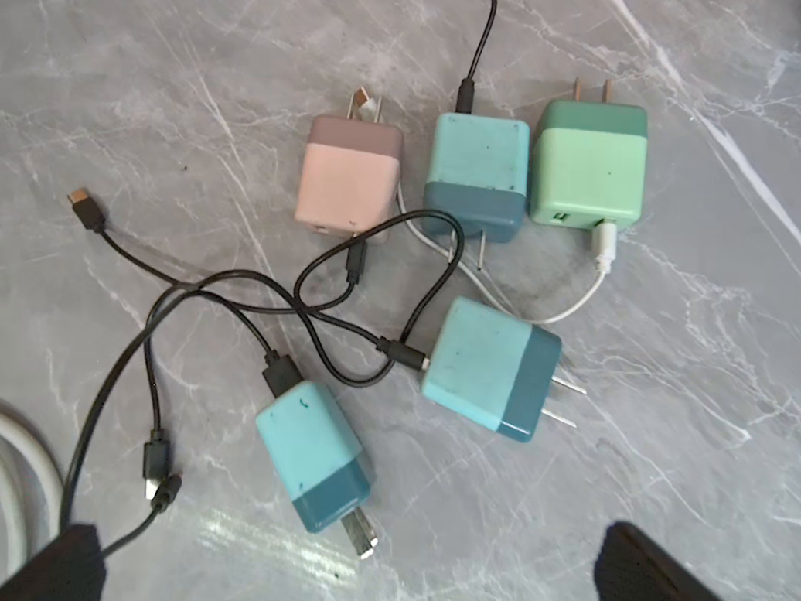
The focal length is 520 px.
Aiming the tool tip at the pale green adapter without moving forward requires 0.10 m to the right and 0.03 m up.
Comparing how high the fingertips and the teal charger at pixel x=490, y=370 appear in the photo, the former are lower.
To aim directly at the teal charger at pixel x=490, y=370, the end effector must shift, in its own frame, down.
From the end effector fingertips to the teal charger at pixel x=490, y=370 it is 0.12 m.
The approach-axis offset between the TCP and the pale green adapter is 0.14 m.
